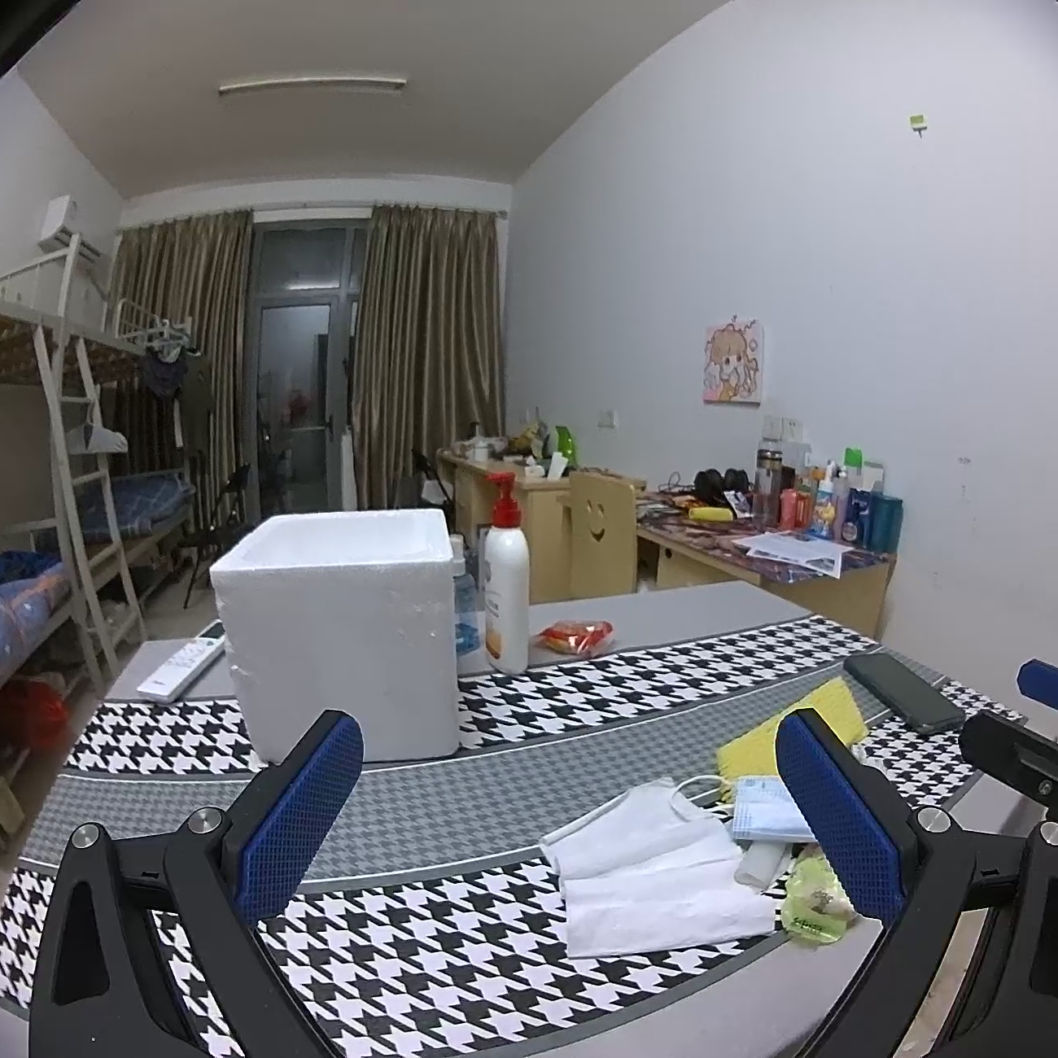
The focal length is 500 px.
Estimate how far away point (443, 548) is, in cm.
33.8
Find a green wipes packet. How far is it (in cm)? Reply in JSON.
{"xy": [813, 896], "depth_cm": 20.8}
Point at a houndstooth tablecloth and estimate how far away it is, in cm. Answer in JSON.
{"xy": [402, 961], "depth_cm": 18.5}
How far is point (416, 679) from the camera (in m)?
0.332
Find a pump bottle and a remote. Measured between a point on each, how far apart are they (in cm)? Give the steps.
Pump bottle: at (505, 587), depth ~ 47.0 cm
Remote: at (182, 668), depth ~ 39.2 cm
Difference across the image ~ 34.4 cm
Depth difference = 47.0 - 39.2 = 7.8 cm
Straight-line distance = sqrt(difference across the image**2 + depth difference**2) = sqrt(34.4**2 + 7.8**2) = 35.3 cm
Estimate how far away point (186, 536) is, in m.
2.577
